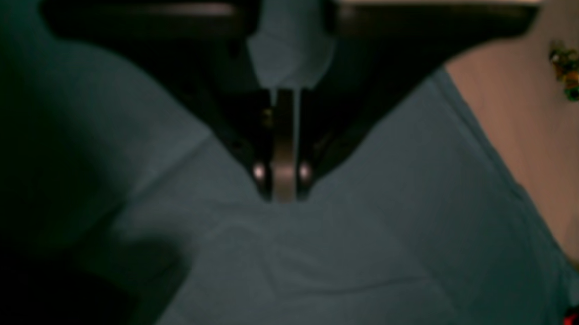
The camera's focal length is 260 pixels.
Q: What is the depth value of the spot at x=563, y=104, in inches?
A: Somewhere near 16 inches.
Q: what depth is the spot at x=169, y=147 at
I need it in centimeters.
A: Somewhere near 15 centimeters.
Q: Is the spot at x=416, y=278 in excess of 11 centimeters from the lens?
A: Yes.
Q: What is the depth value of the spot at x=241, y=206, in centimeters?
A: Around 17 centimeters.
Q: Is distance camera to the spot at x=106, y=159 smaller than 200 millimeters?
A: Yes.
